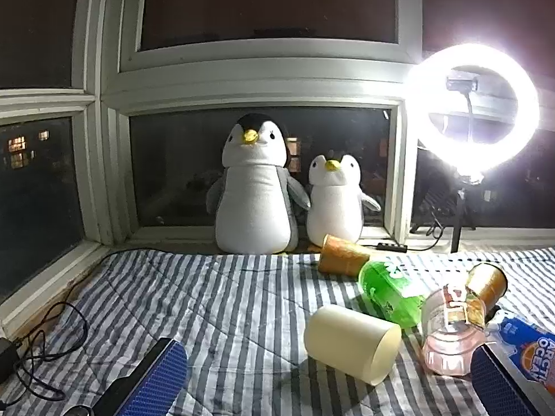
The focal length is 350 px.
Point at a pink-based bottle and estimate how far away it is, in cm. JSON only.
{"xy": [451, 334], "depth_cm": 37.0}
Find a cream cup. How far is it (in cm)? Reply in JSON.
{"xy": [352, 342], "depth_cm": 37.0}
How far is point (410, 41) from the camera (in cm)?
67.8
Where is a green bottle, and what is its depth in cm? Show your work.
Pixel: (391, 291)
Endpoints: (379, 309), (407, 274)
Size in the image = sqrt((407 - 379)^2 + (309 - 274)^2) = 45 px
True size ≈ 6.9 cm
Depth = focal length * true size / size in the image = 350 * 6.9 / 45 = 53.7 cm
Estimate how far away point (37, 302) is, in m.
0.473
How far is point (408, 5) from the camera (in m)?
0.646
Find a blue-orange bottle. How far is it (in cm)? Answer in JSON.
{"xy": [539, 351], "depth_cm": 34.6}
